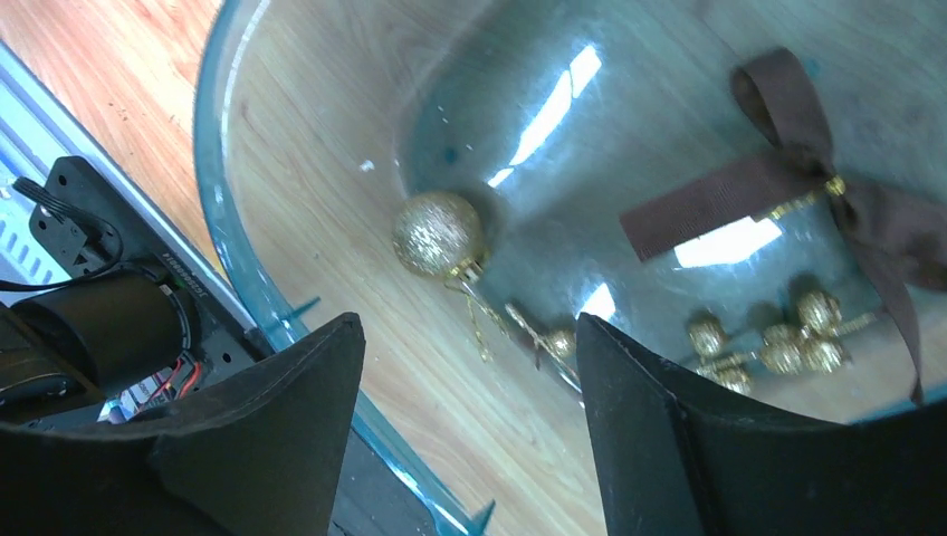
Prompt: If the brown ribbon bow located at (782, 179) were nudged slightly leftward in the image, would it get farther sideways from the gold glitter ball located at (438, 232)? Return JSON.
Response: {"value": "no"}

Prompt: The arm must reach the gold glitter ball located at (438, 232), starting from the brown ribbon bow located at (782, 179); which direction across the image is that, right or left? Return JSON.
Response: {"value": "left"}

